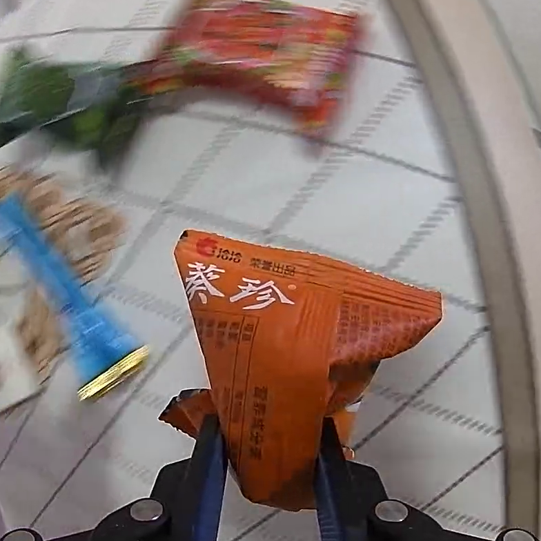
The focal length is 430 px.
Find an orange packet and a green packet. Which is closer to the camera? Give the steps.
Orange packet: pixel (294, 332), depth ≈ 11.3 cm
Green packet: pixel (91, 105), depth ≈ 19.8 cm
Comparison: 11.3 < 19.8
Closer: orange packet
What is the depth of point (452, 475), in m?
0.203
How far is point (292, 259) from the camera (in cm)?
12.2
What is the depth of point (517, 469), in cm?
19.2
